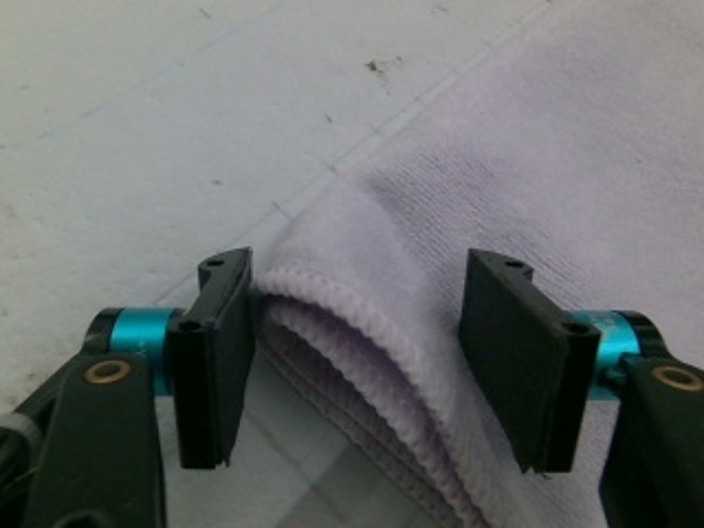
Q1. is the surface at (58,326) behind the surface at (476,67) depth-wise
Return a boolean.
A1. false

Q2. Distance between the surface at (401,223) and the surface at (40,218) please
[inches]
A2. 3.4

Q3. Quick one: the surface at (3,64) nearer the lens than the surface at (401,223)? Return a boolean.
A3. false

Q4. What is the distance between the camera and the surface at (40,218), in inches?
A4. 4.3

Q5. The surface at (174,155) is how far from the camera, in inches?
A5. 4.9

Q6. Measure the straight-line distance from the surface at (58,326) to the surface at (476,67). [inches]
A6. 5.7

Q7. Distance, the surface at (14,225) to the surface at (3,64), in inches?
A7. 2.2

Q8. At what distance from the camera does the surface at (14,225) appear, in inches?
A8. 4.3

